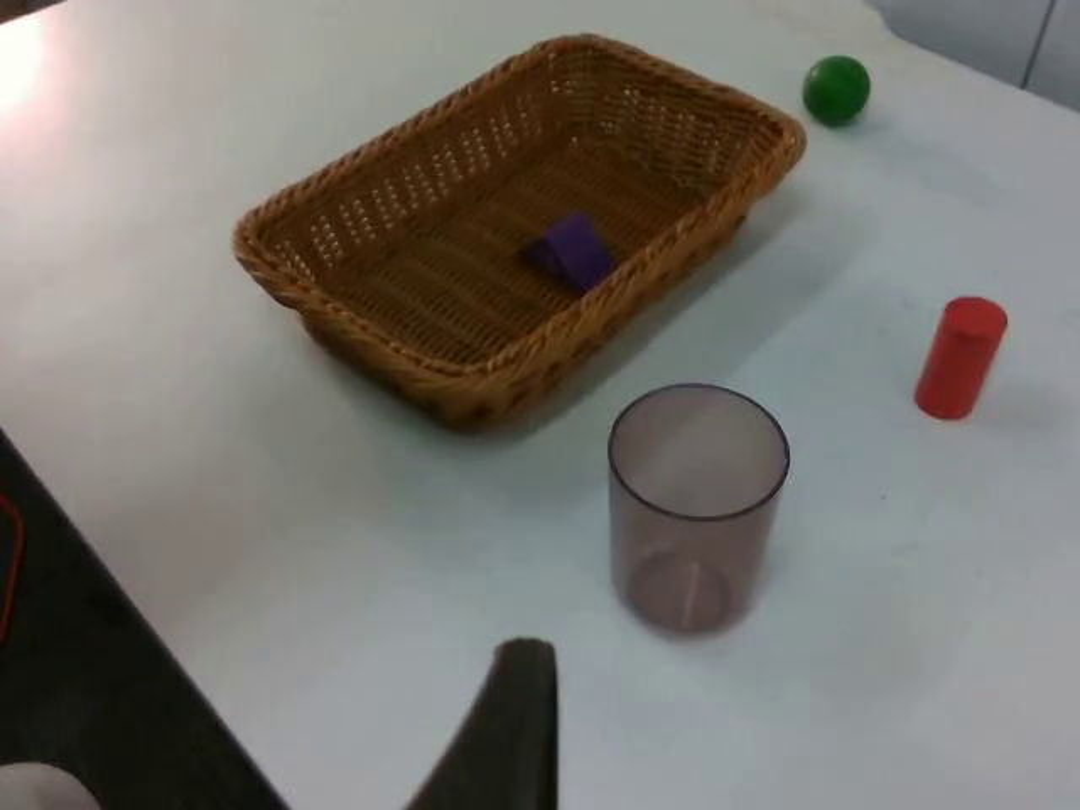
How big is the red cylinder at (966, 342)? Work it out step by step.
Physical size ≈ 6.3 cm
Edges: (940, 417), (982, 299)
Size in pixels = √((982 − 940)² + (417 − 299)²) = 125 px
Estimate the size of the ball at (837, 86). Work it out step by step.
Physical size ≈ 4.4 cm
Edges: (837, 56), (837, 125)
Size in pixels = 125 − 56 = 69 px
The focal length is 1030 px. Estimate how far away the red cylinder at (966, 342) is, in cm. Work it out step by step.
Depth = focal length × physical size ÷ size in pixels = 1030 × 6.3 ÷ 125 = 51.9 cm
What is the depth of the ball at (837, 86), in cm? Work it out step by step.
Depth = focal length × physical size ÷ size in pixels = 1030 × 4.4 ÷ 69 = 65.7 cm
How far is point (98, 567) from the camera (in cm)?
47.8
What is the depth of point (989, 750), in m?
0.405
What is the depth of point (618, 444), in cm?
39.9
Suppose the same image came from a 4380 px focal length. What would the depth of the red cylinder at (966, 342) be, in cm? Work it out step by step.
Depth = focal length × physical size ÷ size in pixels = 4380 × 6.3 ÷ 125 = 220.8 cm
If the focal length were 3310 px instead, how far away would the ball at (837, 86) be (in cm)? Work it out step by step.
Depth = focal length × physical size ÷ size in pixels = 3310 × 4.4 ÷ 69 = 211.1 cm
